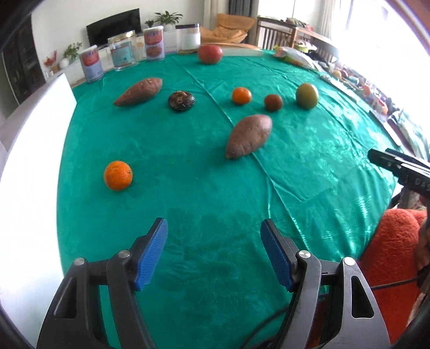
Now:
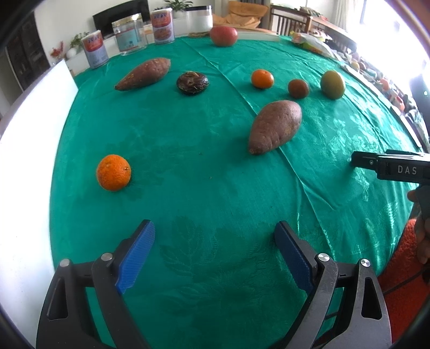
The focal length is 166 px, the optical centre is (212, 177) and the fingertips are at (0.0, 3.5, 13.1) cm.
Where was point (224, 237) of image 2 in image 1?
[207, 223]
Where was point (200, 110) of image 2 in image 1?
[188, 124]
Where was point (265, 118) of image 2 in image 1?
[239, 130]
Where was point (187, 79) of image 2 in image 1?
[177, 98]
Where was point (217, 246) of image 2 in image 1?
[202, 230]
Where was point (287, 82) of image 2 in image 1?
[264, 96]
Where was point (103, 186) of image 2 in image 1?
[110, 186]
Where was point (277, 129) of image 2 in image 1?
[248, 138]
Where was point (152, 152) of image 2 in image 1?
[149, 159]
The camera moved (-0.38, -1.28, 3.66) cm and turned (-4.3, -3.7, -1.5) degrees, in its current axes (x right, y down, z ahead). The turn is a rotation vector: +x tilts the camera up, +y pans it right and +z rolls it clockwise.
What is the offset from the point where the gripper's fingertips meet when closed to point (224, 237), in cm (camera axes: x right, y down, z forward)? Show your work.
In image 1: (207, 223)
Lens distortion: small
With the camera's turn undone = (207, 223) rotated by (4.3, 3.7, 1.5) degrees = (217, 210)
Shift in y = 210 - 237 = -27 px
Pixels from centre = 210 - 177 = 33 px
Depth = (focal length * move down - pixels from centre * move ahead) / shift = (166 * (-1.28) - 33 * 3.66) / (-27) = (-212.48 - 120.78) / (-27) = -333.26 / (-27) = 12.3 cm
Right of the camera ~ 0.9 cm
Down from the camera ~ 4.7 cm
From the fingertips = (right, down, depth) - fingertips = (0.9, 4.7, 12.3) - (0.0, 3.5, 13.1) = (0.9, 1.2, -0.8) cm
Would the fingertips close on that exact spot? yes
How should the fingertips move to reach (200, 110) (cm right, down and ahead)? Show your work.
In image 1: (188, 124)
Lens distortion: small
With the camera's turn undone = (188, 124) rotated by (4.3, 3.7, 1.5) degrees = (200, 110)
Shift in x = 200 - 200 = 0 px, too small to triangulate
Depth by eye ~ 18.1 cm
Right of the camera ~ -1.4 cm
Down from the camera ~ -7.8 cm
From the fingertips = (right, down, depth) - fingertips = (-1.4, -7.8, 18.1) - (0.0, 3.5, 13.1) = (-1.4, -11.3, 5.0) cm
Would the fingertips close on that exact spot? no
